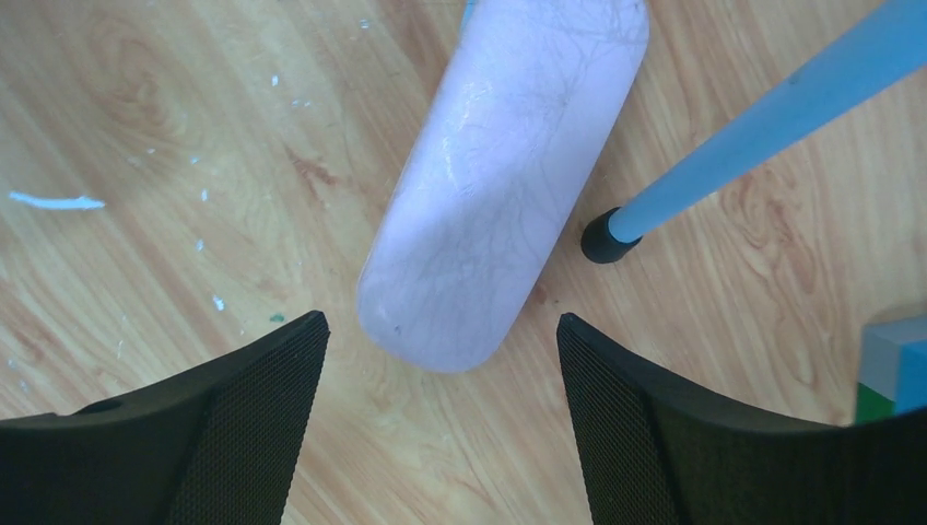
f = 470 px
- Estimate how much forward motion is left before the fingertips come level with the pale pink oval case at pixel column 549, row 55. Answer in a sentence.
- For the fingertips to be even with the pale pink oval case at pixel column 549, row 55, the arm must advance 6.5cm.
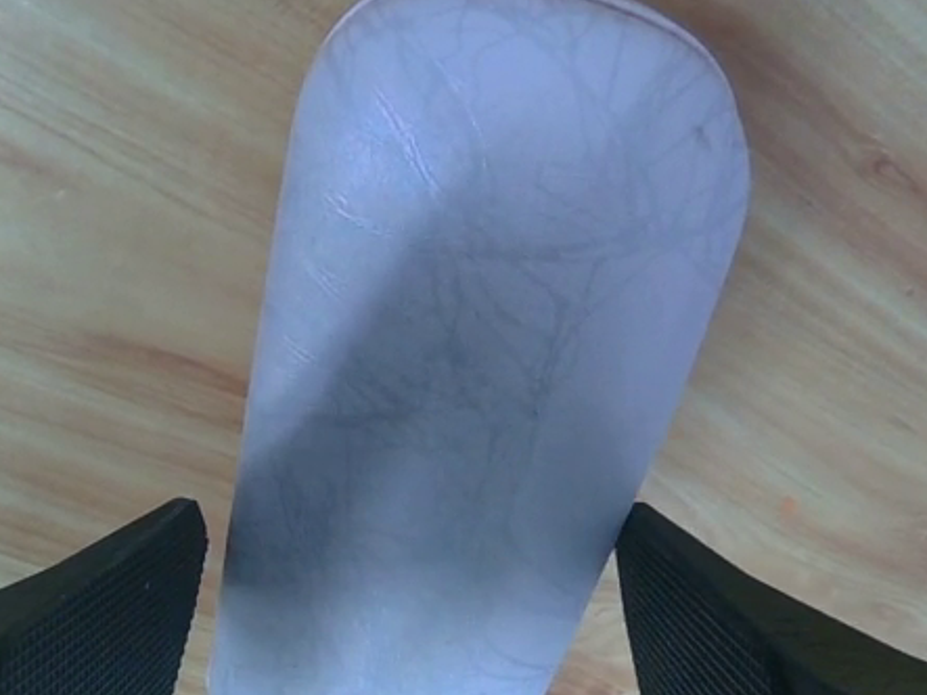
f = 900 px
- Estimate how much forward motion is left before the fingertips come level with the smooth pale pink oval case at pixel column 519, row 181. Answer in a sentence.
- For the fingertips to be even with the smooth pale pink oval case at pixel column 519, row 181, the arm must advance 0.8cm.
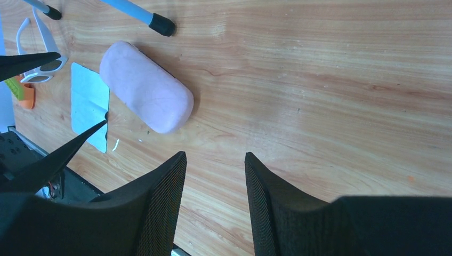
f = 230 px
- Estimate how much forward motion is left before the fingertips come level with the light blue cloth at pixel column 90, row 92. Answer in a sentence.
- For the fingertips to be even with the light blue cloth at pixel column 90, row 92, the arm must advance 23.0cm.
